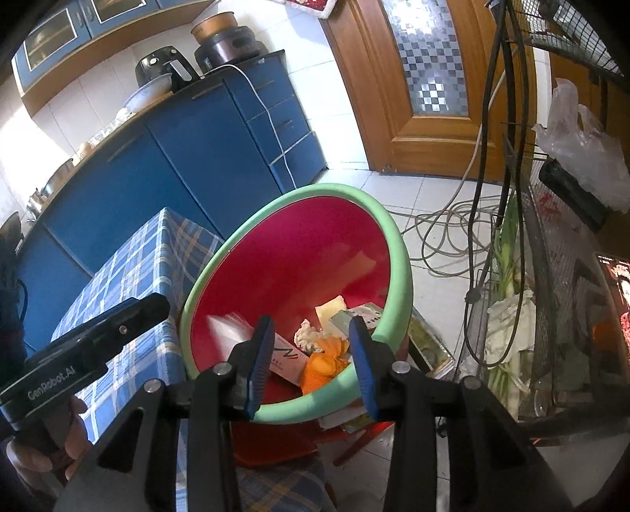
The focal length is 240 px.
the spot at (296, 370) or the spot at (467, 267) farther away: the spot at (467, 267)
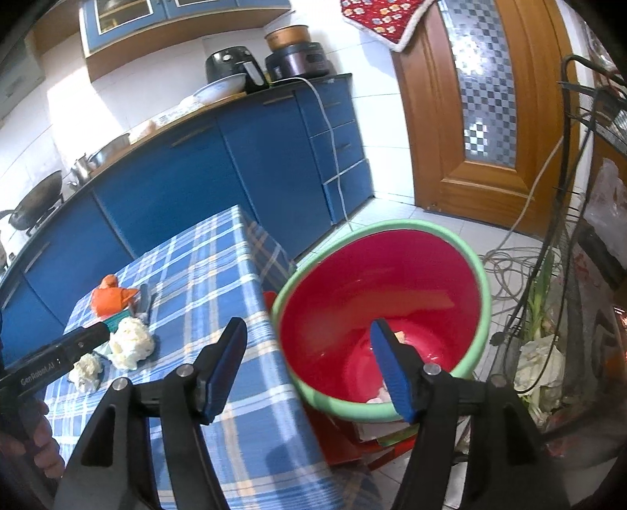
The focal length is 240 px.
the spot at (439, 286) or the spot at (343, 140) farther away: the spot at (343, 140)
